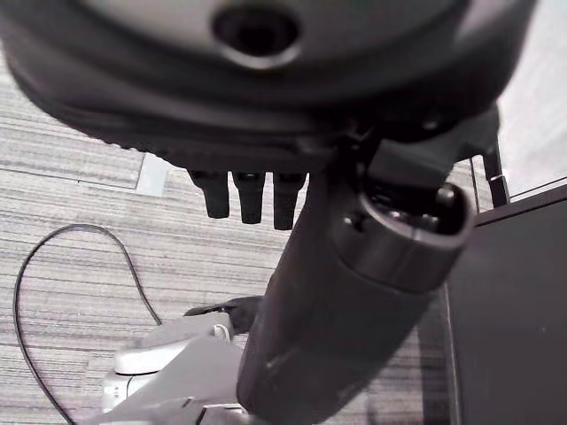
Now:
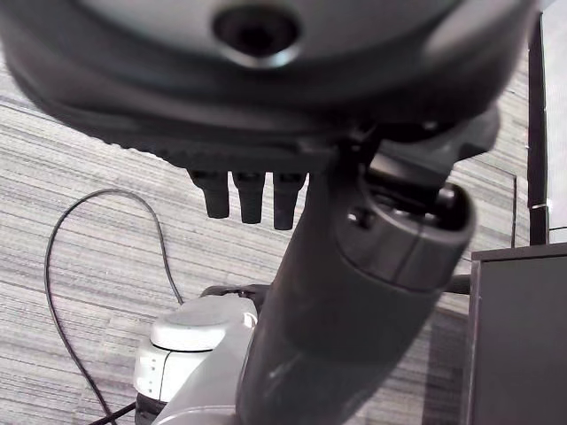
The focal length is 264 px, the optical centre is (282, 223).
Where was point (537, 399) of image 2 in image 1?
out of view
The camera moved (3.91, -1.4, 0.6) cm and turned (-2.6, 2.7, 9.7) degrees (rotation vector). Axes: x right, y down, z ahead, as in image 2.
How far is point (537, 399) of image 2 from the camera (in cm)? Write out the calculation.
Same point in image 1: out of view, so can't triangulate
Depth by eye ≈ 45.6 cm
